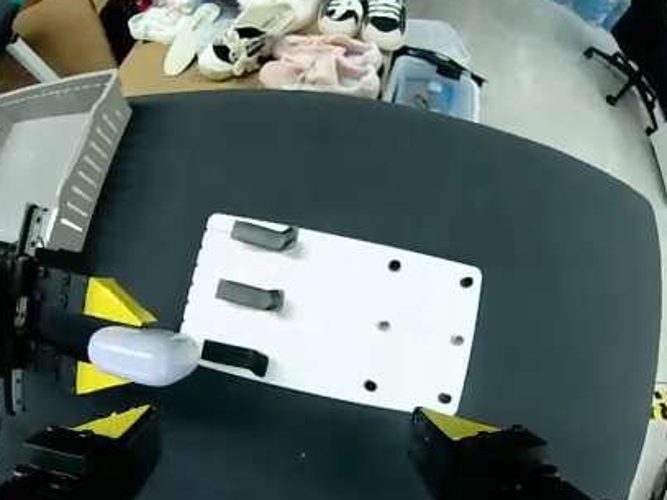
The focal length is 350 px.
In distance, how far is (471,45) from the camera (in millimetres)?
1434

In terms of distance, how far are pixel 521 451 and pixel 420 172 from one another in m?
0.348

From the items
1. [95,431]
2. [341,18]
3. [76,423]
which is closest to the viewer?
[95,431]

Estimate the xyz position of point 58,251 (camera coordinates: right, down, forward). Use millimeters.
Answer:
(-360, -8, 352)

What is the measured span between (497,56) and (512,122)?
44.0 centimetres

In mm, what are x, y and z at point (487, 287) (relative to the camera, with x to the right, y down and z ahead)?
(171, 38, 355)

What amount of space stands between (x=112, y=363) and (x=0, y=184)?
552 millimetres

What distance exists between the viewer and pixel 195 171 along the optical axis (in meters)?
0.380

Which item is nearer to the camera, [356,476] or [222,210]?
[356,476]

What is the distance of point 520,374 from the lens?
332 mm

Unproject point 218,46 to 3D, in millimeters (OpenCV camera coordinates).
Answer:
(-233, -458, 640)

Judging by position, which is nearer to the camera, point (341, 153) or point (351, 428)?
point (351, 428)

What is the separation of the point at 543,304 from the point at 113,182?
55.1cm

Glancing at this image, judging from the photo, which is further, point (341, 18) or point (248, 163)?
point (341, 18)

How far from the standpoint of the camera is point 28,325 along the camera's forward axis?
5.66 inches

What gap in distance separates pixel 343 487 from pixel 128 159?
0.473 meters

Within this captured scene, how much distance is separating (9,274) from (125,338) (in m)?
0.096

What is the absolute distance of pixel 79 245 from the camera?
34.6 centimetres

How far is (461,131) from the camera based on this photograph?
0.403 m

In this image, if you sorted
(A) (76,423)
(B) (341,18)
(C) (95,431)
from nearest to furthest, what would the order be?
1. (C) (95,431)
2. (A) (76,423)
3. (B) (341,18)

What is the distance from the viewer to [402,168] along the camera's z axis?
386 millimetres

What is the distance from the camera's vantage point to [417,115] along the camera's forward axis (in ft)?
1.331

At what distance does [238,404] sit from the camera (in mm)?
318
